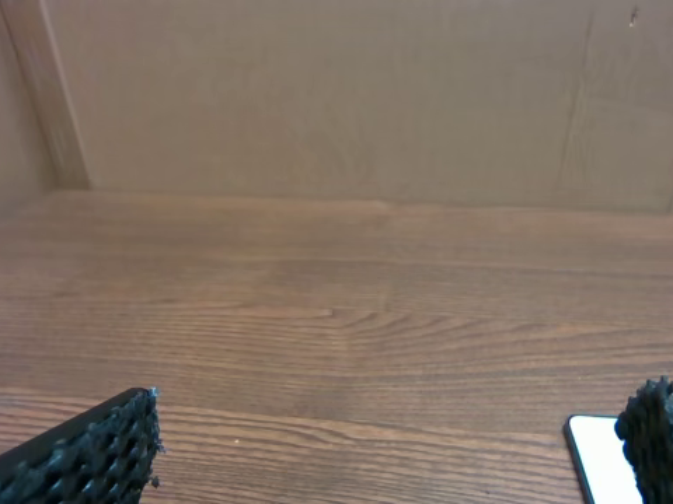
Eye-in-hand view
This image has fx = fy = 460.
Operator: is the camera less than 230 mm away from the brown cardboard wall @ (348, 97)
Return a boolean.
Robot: False
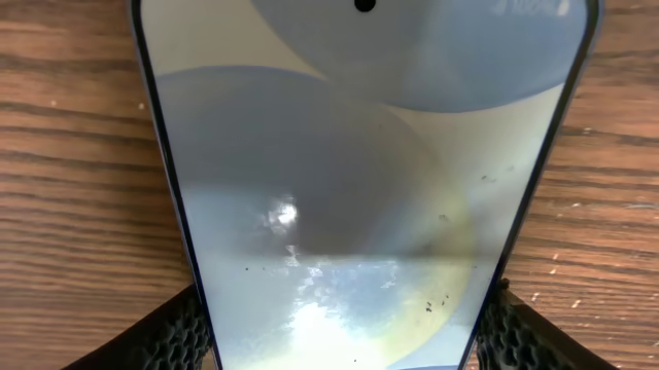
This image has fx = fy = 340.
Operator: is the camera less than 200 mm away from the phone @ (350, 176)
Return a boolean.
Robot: True
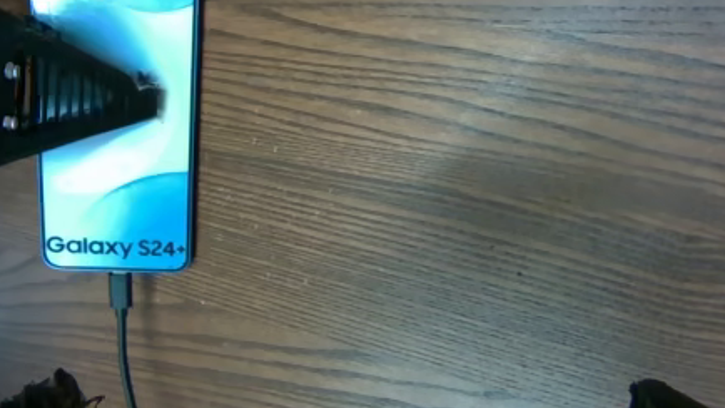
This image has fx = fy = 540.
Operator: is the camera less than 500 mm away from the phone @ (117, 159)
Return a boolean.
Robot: True
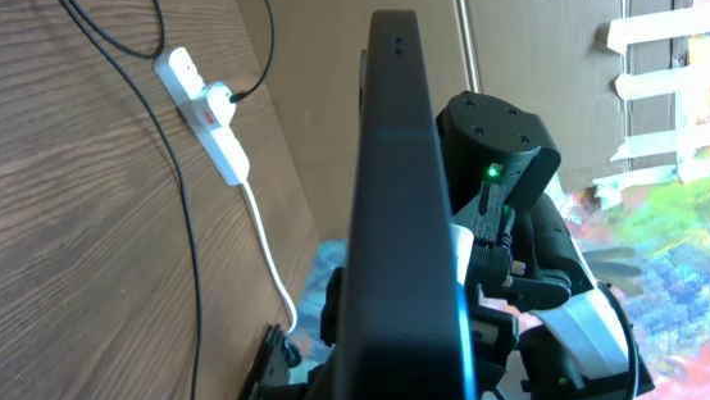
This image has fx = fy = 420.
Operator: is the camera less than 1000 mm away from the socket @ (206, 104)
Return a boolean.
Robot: True
